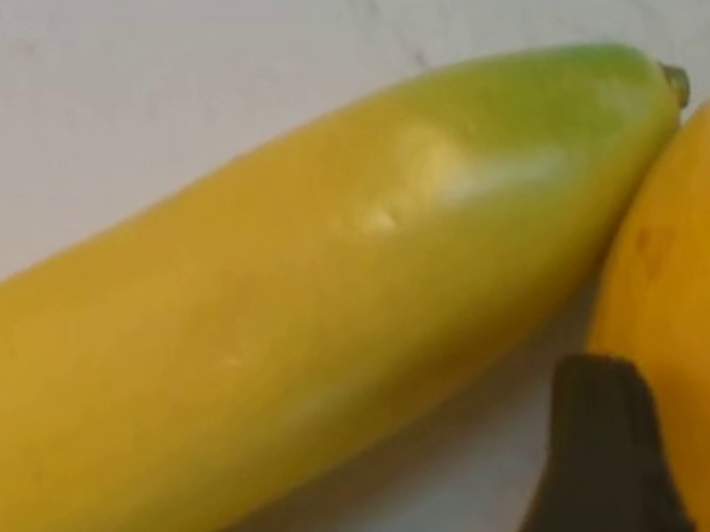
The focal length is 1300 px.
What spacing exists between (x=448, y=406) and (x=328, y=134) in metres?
0.04

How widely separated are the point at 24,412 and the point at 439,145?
0.161 feet

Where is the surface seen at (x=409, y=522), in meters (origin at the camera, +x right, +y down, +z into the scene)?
(0.007, 0.032, 0.162)

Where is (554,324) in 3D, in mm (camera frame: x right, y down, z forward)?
(24, 7, 154)

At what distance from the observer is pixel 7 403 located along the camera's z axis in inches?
5.29

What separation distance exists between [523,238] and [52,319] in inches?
1.92

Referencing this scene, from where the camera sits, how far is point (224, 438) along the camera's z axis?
128 mm

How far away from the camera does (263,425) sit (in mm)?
128

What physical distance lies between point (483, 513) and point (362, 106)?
5.6 cm

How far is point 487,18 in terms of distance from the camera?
0.494ft

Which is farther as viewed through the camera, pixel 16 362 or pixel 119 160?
pixel 119 160

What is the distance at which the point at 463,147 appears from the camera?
0.12 metres

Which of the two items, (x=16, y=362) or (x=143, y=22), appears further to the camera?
(x=143, y=22)

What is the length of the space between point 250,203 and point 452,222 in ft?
0.07

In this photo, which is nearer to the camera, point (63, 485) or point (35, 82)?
point (63, 485)

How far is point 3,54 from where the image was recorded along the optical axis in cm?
16.4

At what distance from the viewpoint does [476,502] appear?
160 mm

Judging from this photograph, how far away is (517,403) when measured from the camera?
157 millimetres

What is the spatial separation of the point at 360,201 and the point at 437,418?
0.142 ft

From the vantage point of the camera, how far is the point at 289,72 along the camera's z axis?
0.16 meters

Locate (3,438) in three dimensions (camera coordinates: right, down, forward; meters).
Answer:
(-0.035, 0.017, 0.134)
